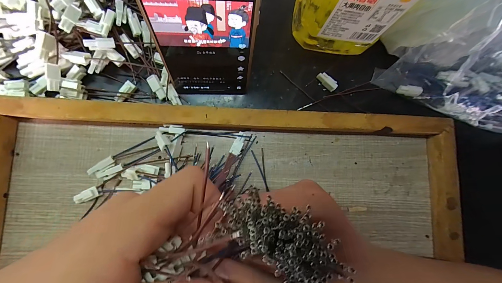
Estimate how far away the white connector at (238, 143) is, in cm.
23.3
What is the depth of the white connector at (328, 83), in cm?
25.6
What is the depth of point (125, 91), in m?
0.23
